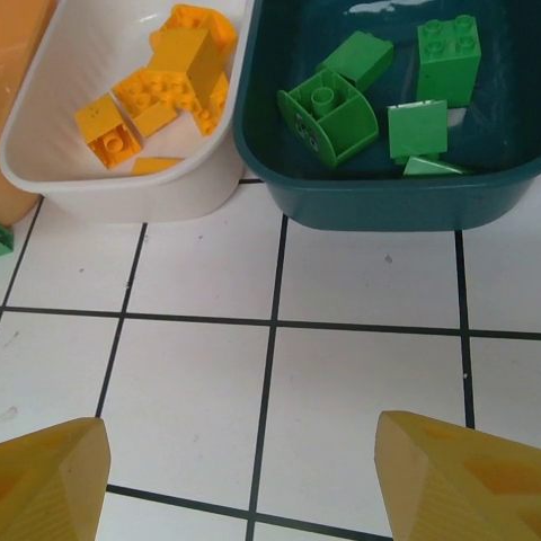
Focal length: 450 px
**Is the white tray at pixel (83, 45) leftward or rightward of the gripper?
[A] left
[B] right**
A

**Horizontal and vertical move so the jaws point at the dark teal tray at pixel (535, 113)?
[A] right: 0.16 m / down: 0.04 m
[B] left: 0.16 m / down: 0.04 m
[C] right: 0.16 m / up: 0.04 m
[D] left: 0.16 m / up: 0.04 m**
C

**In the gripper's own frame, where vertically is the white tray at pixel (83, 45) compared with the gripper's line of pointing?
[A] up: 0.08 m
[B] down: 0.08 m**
A

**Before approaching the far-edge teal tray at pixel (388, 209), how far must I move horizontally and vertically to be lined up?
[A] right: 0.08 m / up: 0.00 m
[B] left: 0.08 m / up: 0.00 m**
A

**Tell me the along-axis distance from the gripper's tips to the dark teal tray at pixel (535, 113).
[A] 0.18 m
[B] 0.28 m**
A

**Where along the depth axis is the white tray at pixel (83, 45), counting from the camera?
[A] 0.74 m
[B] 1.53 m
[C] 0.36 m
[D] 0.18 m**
C

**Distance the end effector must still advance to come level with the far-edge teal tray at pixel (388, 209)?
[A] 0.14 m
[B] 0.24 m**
A

